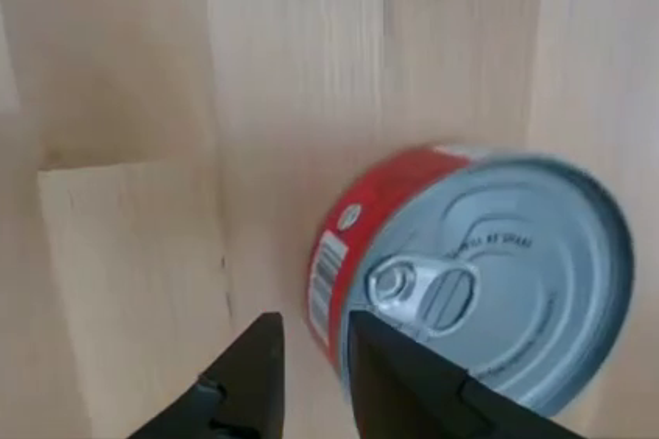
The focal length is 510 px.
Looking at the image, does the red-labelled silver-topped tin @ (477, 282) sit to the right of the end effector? yep
